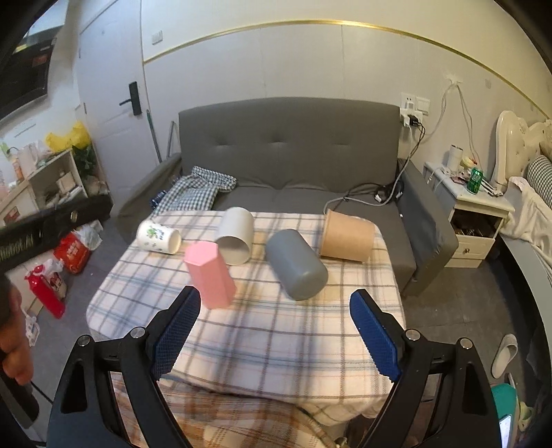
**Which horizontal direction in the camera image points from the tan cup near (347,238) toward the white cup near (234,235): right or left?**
Left

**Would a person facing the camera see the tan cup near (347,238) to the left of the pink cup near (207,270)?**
Yes

